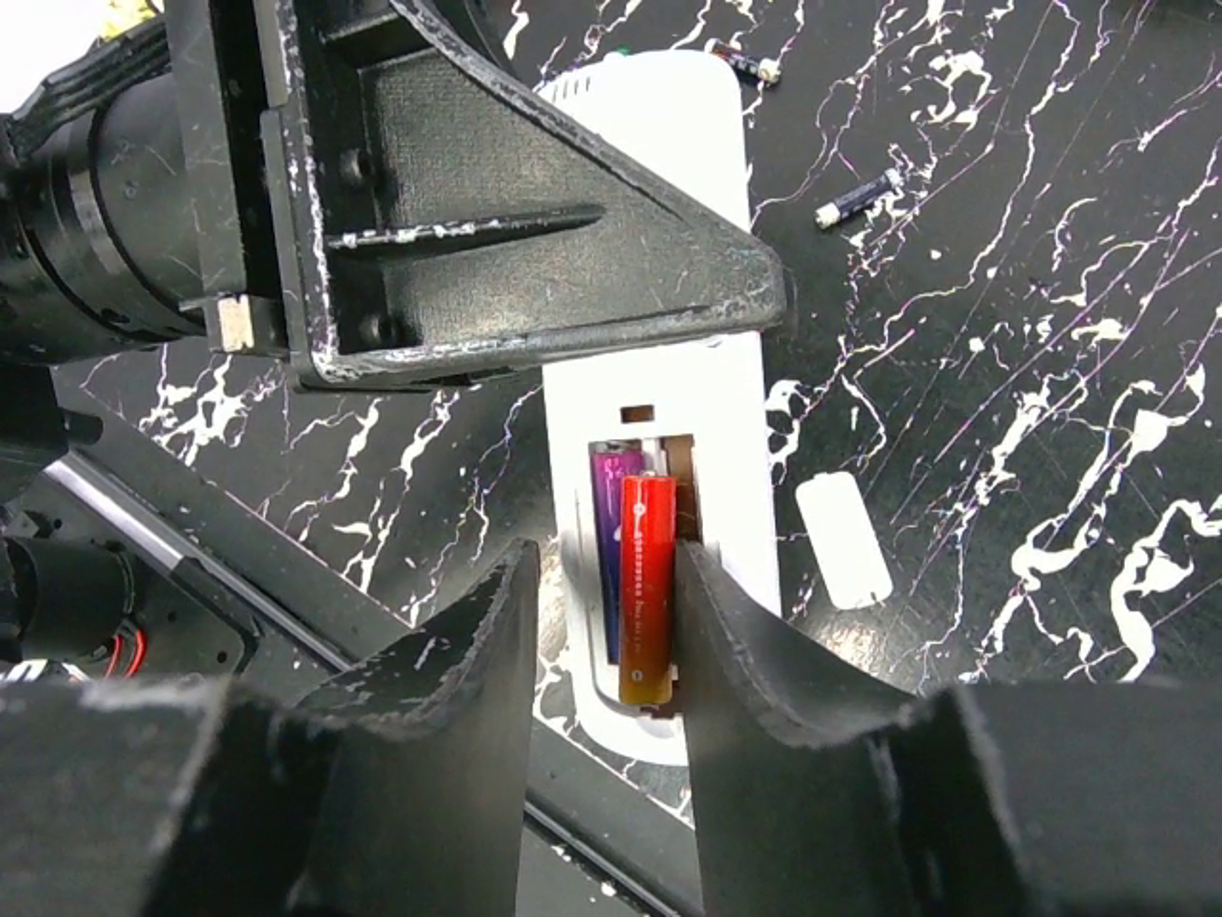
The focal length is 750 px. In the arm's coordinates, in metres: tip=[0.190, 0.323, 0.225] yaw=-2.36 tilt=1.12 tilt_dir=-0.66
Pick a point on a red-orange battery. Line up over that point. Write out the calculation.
Red-orange battery: pixel (646, 543)
Spot straight below the gripper: (610, 564)
Gap right in the picture ≈ 0.009 m
Gap up in the picture ≈ 0.002 m
Picture right, in the arm's axes = (cos(yaw), sin(yaw)) = (cos(-2.36), sin(-2.36)) = (-0.710, -0.704)
Picture up, in the arm's axes = (-sin(yaw), cos(yaw)) = (0.704, -0.710)
Move = gap right · picture right + gap up · picture up = 0.009 · (-0.710, -0.704) + 0.002 · (0.704, -0.710) = (-0.005, -0.008) m
Goal = tip + move = (0.190, 0.323) + (-0.005, -0.008) = (0.185, 0.315) m
Distance to move = √((-0.005)² + (-0.008)²) = 0.009 m
Lined up to begin with (within 0.02 m)? 0.009 < 0.02, so yes
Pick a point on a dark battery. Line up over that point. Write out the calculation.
Dark battery: pixel (613, 459)
Spot straight below the gripper: (610, 564)
Gap right in the picture ≈ 0.003 m
Gap up in the picture ≈ 0.020 m
Picture right, in the arm's axes = (cos(yaw), sin(yaw)) = (cos(-2.36), sin(-2.36)) = (-0.710, -0.704)
Picture up, in the arm's axes = (-sin(yaw), cos(yaw)) = (0.704, -0.710)
Move = gap right · picture right + gap up · picture up = 0.003 · (-0.710, -0.704) + 0.020 · (0.704, -0.710) = (0.012, -0.016) m
Goal = tip + move = (0.190, 0.323) + (0.012, -0.016) = (0.202, 0.307) m
Distance to move = √(0.012² + (-0.016)²) = 0.02000 m
Lined up to begin with (within 0.02 m)? 0.02000 ≥ 0.02, so no
